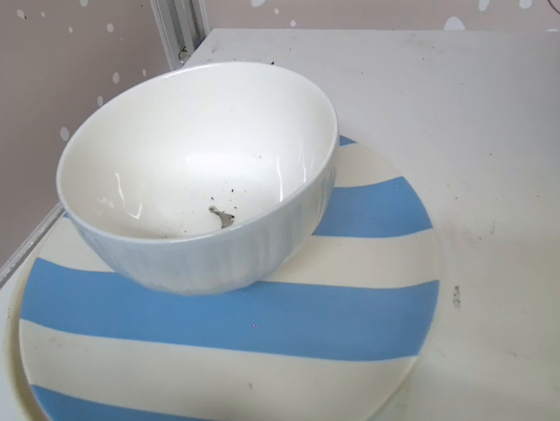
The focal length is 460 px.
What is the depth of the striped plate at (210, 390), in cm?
19.9
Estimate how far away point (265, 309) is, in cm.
21.0
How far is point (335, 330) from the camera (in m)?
0.20
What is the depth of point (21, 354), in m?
0.20
